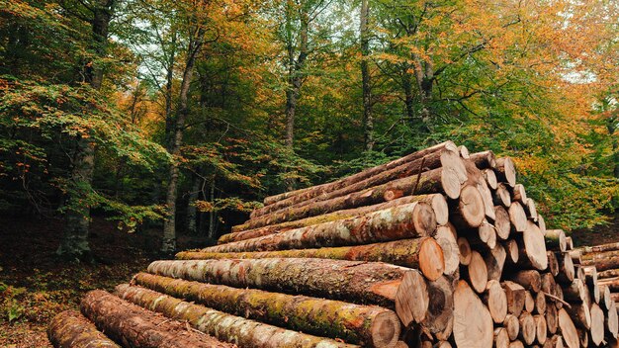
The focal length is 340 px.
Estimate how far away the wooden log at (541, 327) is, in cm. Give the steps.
Opposite edges: (539, 314), (542, 344)
Real span ≈ 36.1 cm
Span in pixels = sqrt((542 - 539)^2 + (344 - 314)^2) = 30 px
Depth = focal length * real span / span in pixels = 340 * 36.1 / 30 = 409.1 cm
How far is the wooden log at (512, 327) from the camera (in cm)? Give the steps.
Opposite edges: (507, 315), (516, 338)
Real span ≈ 27.5 cm
Span in pixels = sqrt((516 - 507)^2 + (338 - 315)^2) = 25 px
Depth = focal length * real span / span in pixels = 340 * 27.5 / 25 = 374.0 cm
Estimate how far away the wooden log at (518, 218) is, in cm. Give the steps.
Opposite edges: (513, 201), (522, 231)
Real span ≈ 37.8 cm
Span in pixels = sqrt((522 - 513)^2 + (231 - 201)^2) = 31 px
Depth = focal length * real span / span in pixels = 340 * 37.8 / 31 = 414.6 cm
